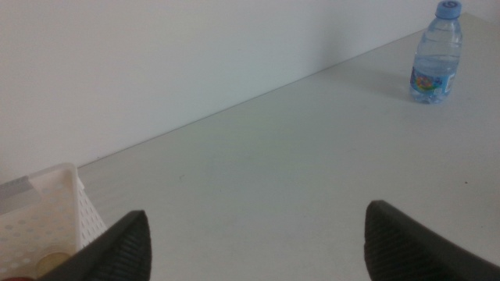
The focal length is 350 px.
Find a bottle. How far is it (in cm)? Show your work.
Pixel: (437, 55)
Endpoints: (417, 46), (460, 56)
Span in pixels = √((460 - 417)² + (56 - 46)²) = 44 px
True span ≈ 6.5 cm
Distance from the camera = focal length · true span / span in pixels = 350 · 6.5 / 44 = 51.7 cm
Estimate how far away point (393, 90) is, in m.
0.635
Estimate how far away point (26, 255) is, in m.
0.463
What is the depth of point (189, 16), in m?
0.538
